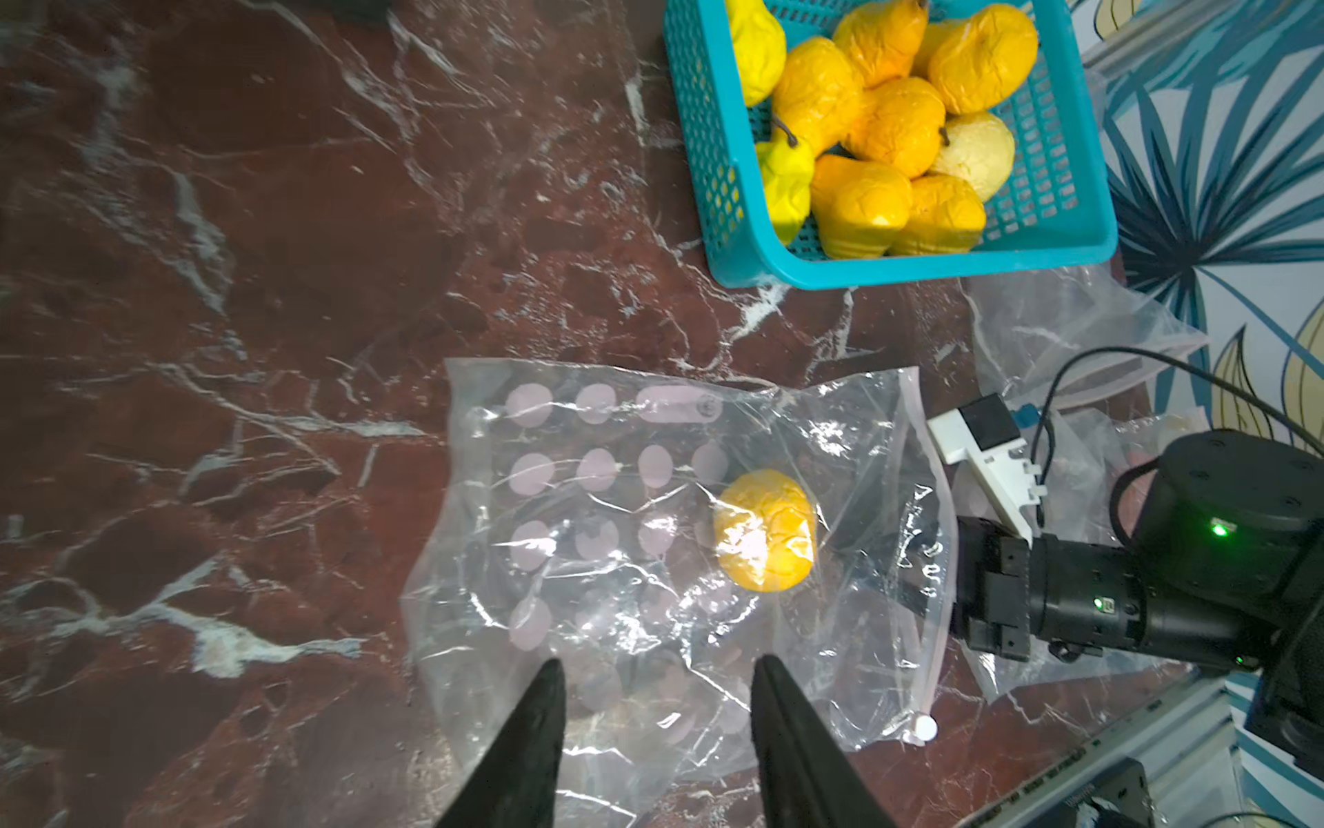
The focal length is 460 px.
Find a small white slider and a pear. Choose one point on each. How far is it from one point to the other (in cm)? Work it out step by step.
Small white slider: at (925, 730), depth ≈ 30.0 cm
Pear: at (765, 532), depth ≈ 27.2 cm
Offset in the image plane ≈ 16.8 cm
Depth offset = 30.0 - 27.2 = 2.8 cm
Distance = √(offset in the image plane² + depth offset²) = √(16.8² + 2.8²) = 17.0 cm
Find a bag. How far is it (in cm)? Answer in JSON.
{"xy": [596, 503], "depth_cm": 28.9}
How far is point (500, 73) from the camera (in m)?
0.296
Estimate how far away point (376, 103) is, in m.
0.266
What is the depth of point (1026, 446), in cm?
30.9
